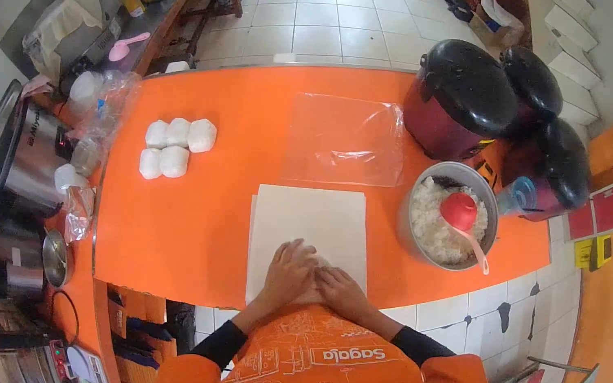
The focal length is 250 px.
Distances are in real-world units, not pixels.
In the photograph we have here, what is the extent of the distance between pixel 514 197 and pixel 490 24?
101.37 inches

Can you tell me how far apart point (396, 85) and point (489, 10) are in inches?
96.84

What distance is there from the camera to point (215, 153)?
1.985ft

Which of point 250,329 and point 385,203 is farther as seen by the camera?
point 385,203

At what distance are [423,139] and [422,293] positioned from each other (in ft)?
1.270

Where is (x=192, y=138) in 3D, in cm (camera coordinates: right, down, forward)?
(-29.3, -13.0, 58.5)

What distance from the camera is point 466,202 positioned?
468mm

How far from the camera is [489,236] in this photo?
450 mm

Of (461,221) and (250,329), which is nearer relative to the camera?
(250,329)

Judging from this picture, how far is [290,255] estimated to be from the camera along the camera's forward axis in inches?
18.77

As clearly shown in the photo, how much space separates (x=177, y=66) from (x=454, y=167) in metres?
0.879

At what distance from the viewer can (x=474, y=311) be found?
48.30 inches

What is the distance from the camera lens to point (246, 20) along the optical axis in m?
1.753

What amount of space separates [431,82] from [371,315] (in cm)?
48.6

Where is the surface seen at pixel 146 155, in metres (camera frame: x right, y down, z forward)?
(-0.412, -0.083, 0.543)

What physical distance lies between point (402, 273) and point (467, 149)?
33.3cm

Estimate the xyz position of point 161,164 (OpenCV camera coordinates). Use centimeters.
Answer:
(-36.8, -6.2, 55.5)

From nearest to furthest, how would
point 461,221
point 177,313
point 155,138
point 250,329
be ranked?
point 250,329, point 461,221, point 155,138, point 177,313

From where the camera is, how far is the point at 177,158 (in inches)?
22.52

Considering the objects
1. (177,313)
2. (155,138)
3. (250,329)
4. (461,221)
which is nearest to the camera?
(250,329)

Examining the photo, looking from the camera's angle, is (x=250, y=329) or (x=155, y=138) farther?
(x=155, y=138)

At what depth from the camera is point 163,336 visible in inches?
40.21

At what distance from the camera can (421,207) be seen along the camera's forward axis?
515 mm
